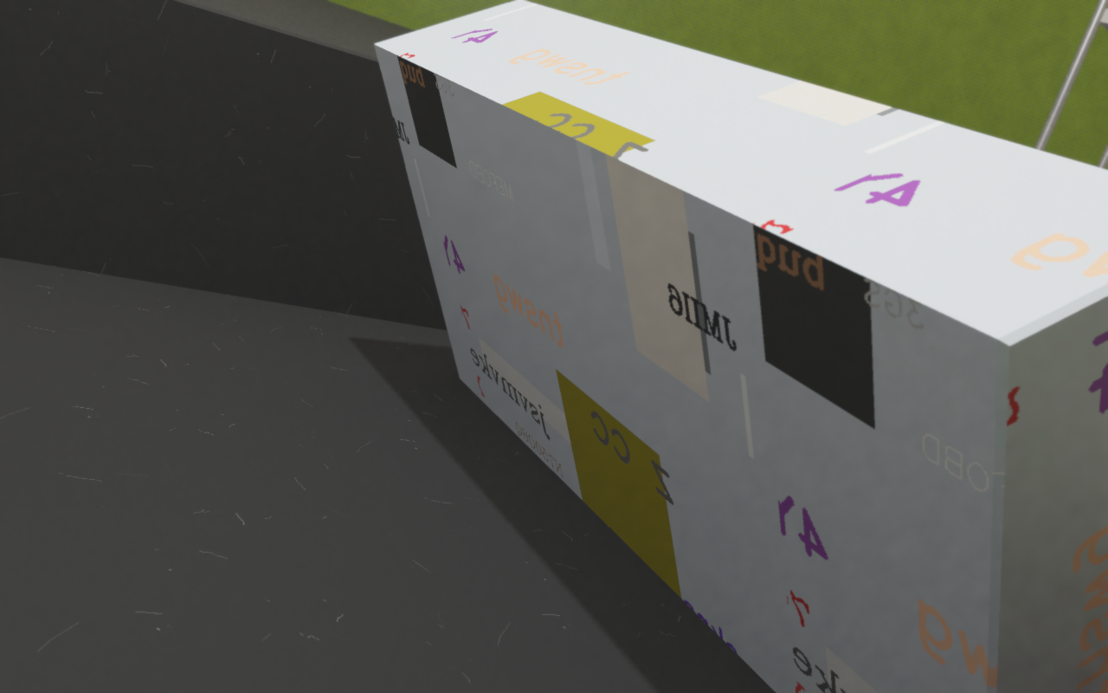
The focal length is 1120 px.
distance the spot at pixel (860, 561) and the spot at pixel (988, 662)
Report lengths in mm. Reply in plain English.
Roughly 22 mm in a straight line.
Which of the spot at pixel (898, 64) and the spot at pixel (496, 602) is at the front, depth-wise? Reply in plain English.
The spot at pixel (496, 602), it seems.
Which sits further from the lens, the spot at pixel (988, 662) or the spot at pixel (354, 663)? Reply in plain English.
I'd go with the spot at pixel (354, 663).
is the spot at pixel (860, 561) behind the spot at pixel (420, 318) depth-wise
No.
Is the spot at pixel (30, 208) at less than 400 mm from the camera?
Yes.
